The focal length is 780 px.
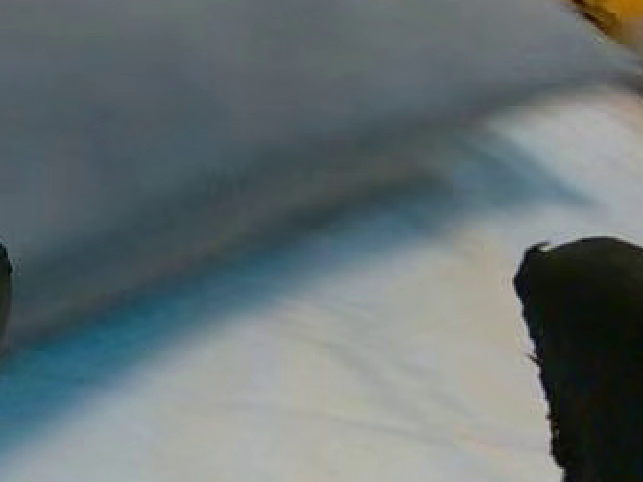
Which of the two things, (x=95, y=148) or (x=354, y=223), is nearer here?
(x=95, y=148)

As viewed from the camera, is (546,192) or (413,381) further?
(546,192)

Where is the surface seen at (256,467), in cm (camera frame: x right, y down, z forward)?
(-2.7, 8.9, 31.0)

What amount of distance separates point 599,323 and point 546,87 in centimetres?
29.9

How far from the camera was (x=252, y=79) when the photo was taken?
11.24 inches

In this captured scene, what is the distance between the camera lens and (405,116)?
1.035 feet

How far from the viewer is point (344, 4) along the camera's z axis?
0.325 meters

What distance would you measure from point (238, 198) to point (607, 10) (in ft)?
1.361

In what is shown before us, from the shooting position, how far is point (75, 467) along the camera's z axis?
293 mm

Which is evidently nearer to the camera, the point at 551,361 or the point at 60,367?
the point at 551,361

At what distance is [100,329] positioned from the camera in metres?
0.339

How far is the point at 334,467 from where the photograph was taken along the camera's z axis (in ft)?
1.036

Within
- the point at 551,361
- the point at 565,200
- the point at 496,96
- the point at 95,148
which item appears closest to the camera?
the point at 551,361

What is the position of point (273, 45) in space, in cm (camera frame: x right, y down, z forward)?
(-1.9, -7.6, 29.6)

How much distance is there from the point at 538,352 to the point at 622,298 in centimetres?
1.9

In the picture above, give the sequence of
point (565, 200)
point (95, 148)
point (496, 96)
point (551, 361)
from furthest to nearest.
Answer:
1. point (565, 200)
2. point (496, 96)
3. point (95, 148)
4. point (551, 361)

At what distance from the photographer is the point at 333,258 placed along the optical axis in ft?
1.323

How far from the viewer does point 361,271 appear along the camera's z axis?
400 mm

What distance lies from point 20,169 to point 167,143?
5.1 cm

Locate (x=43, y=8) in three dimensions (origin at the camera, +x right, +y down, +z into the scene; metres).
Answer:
(-0.104, -0.087, 0.273)

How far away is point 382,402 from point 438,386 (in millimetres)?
28

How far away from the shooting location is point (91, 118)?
255 mm

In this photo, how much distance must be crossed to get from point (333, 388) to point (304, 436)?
28mm
